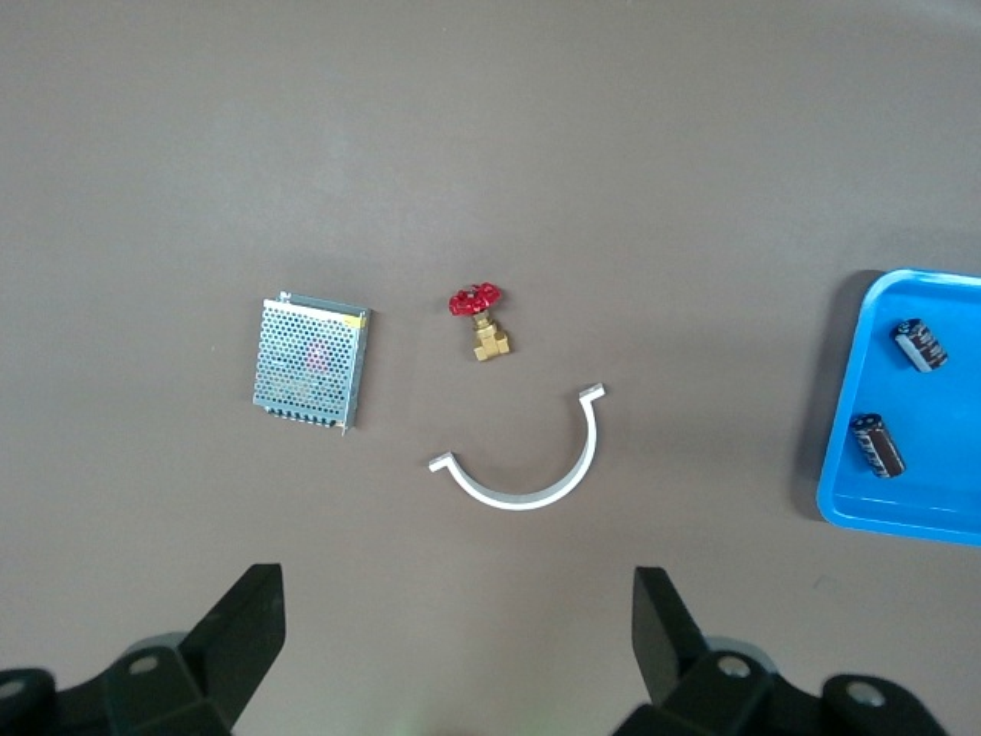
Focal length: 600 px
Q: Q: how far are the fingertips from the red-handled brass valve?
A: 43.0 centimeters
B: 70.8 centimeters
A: A: 43.0 centimeters
